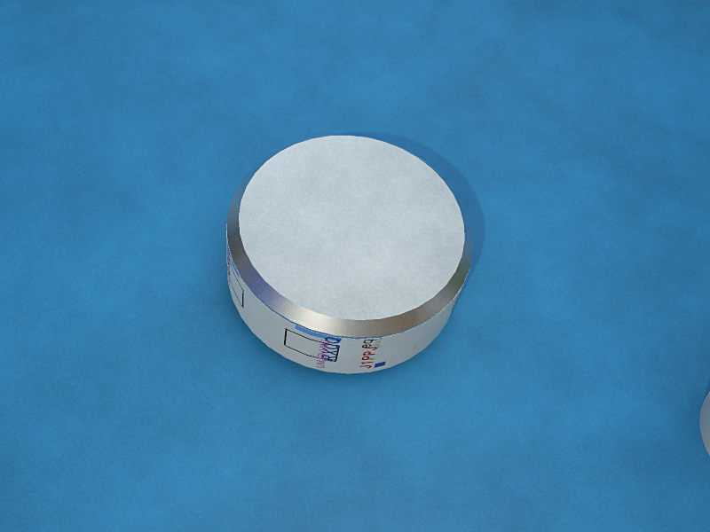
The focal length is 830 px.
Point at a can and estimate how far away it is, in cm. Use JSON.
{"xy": [346, 253], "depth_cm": 27.2}
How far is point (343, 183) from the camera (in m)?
0.29
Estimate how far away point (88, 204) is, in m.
0.31
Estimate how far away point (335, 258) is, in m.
0.27
